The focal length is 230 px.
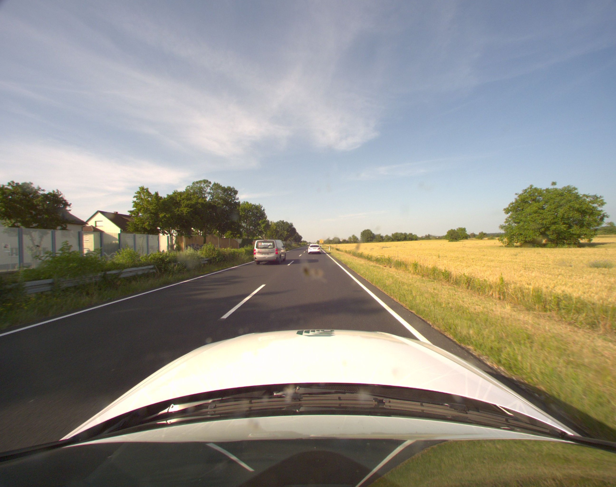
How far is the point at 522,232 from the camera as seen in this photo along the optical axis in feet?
116

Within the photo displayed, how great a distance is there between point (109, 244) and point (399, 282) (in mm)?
56055

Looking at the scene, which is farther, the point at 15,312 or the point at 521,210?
the point at 521,210

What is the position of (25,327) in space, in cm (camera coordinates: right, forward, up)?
(-550, 442, -162)

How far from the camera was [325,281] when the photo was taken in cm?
931

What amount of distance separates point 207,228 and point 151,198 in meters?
20.2

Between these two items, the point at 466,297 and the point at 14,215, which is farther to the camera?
the point at 14,215

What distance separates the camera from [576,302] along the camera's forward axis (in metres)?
6.25

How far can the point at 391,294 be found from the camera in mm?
6616

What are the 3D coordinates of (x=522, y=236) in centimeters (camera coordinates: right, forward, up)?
(3264, 3578, 92)

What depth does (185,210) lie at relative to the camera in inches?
1471

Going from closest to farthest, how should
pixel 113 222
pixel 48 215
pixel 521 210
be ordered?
1. pixel 48 215
2. pixel 521 210
3. pixel 113 222

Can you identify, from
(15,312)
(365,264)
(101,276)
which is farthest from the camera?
(365,264)

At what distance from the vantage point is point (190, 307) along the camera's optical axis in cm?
585

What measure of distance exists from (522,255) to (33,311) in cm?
3150

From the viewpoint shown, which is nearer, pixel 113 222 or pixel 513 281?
pixel 513 281

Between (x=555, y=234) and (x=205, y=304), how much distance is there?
155 ft

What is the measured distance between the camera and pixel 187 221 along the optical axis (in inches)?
1485

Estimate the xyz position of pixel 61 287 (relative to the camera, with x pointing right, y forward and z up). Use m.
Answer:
(-6.95, 6.39, -1.25)

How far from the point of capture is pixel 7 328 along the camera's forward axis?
4430mm

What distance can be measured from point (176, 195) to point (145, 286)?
133 ft

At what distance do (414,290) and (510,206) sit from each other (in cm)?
4430

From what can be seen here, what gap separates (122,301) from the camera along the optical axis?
6.45m
